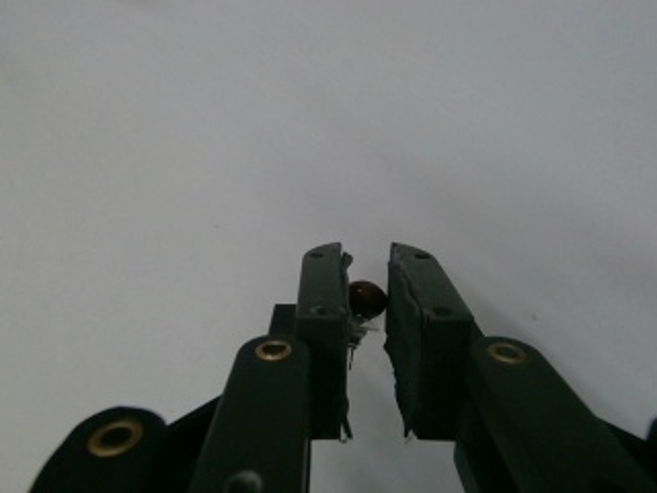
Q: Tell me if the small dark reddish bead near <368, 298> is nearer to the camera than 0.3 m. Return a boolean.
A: true
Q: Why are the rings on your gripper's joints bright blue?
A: The rings on my gripper's joints aren't blue; they are a brassy gold colour.
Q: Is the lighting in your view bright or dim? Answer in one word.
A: Dim
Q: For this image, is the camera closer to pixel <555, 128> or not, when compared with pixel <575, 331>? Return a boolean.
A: false
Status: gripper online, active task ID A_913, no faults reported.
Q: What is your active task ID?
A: My active task ID is A_913.
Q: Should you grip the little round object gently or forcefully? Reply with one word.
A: Gently
